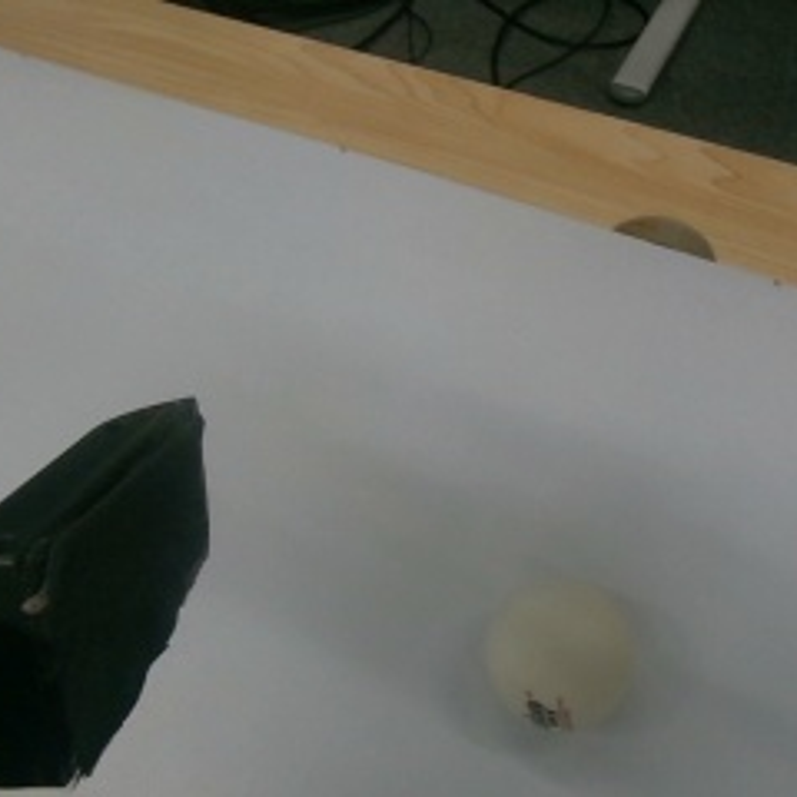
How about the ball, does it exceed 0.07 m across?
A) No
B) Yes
A) No
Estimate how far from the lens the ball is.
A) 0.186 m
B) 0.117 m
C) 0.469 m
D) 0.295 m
A) 0.186 m
